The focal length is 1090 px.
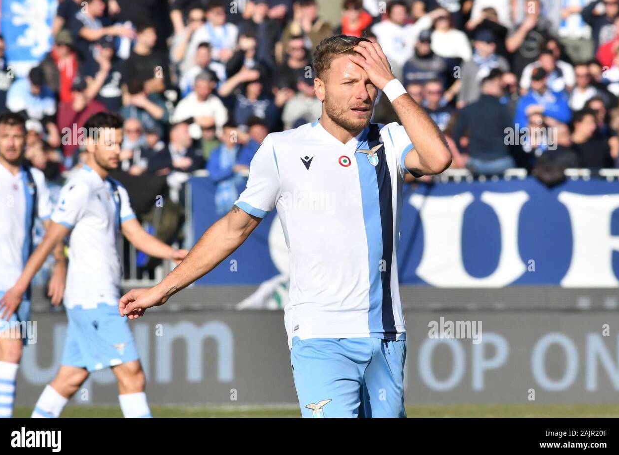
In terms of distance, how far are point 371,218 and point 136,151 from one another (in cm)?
736

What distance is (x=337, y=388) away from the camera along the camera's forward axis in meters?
5.15

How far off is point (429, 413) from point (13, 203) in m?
4.51

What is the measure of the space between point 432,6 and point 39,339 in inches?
252

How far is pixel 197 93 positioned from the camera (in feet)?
42.3

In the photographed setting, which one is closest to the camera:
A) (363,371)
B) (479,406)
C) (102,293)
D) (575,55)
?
(363,371)

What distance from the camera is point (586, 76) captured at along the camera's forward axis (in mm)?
13224

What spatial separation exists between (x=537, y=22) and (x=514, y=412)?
5280 millimetres

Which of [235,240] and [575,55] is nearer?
[235,240]

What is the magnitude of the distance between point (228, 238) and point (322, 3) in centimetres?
912

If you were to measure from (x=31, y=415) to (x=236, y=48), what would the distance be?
5.28 meters

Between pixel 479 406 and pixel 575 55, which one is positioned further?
pixel 575 55

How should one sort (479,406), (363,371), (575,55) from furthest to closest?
1. (575,55)
2. (479,406)
3. (363,371)

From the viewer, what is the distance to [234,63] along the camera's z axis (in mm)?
13408

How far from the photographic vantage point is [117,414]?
10910mm

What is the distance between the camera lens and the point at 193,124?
12590 millimetres

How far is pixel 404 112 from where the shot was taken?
16.7 feet

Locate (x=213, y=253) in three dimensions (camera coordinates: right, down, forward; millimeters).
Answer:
(-477, 129, 5438)

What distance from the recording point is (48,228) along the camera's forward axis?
28.1 feet

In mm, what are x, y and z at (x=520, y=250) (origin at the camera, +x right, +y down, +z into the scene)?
(2231, 241, 11518)

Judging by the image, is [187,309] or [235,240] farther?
[187,309]

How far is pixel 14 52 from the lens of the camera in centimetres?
1473

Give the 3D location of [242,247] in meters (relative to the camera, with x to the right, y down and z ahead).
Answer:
(-0.71, 0.21, 11.58)
